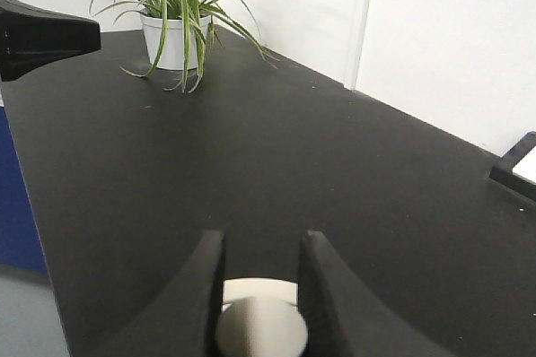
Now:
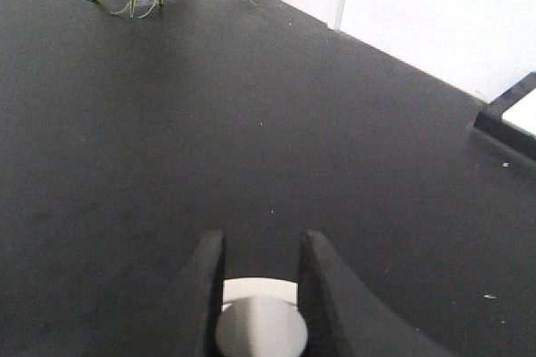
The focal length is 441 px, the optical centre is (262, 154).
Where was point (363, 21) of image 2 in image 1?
[377, 83]
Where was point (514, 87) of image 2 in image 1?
[516, 145]
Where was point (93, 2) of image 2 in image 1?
[142, 78]
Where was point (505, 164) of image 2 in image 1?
[521, 209]
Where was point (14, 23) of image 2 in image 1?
[91, 107]
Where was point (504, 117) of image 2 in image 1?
[513, 170]
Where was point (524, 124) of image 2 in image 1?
[530, 177]
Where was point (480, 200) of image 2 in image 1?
[512, 241]
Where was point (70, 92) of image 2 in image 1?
[175, 173]
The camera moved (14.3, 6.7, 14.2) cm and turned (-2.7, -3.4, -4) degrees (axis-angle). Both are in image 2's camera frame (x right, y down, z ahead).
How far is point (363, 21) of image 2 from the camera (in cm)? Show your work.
Same point in image 1: (377, 83)
Lens distortion: small
Without the rotation = (377, 83) rotated by (2.7, 3.4, 4) degrees = (412, 69)
Disparity in x = 412 − 363 = 49 px
Pixels from centre = 412 − 262 = 150 px
Depth = (focal length × move right − pixels from centre × move ahead) / disparity = (441 × 14.3 − 150 × 14.2) / 49 = (6306.3 − 2130) / 49 = 4176.3 / 49 = 85.2 cm
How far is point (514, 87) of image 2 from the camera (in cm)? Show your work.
Same point in image 1: (516, 145)
Lens distortion: small
Without the rotation = (516, 145) rotated by (2.7, 3.4, 4) degrees = (553, 143)
Disparity in y = 143 − 87 = 56 px
Pixels from centre = 143 − 154 = -11 px
Depth = (focal length × move down − pixels from centre × move ahead) / disparity = (441 × 6.7 − (-11) × 14.2) / 56 = (2954.7 − (-156.2)) / 56 = 3110.9 / 56 = 55.6 cm
